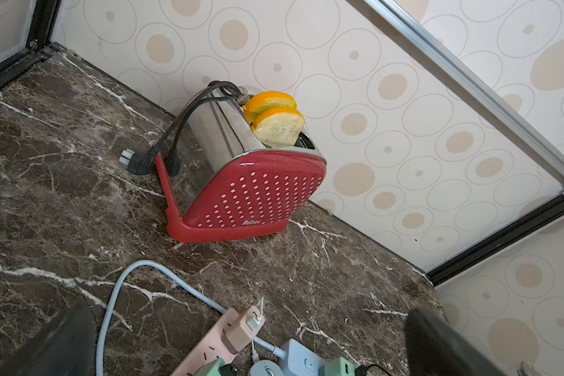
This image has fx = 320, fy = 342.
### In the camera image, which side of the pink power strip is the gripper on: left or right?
Right

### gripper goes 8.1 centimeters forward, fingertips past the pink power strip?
No

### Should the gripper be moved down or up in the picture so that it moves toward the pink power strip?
Down

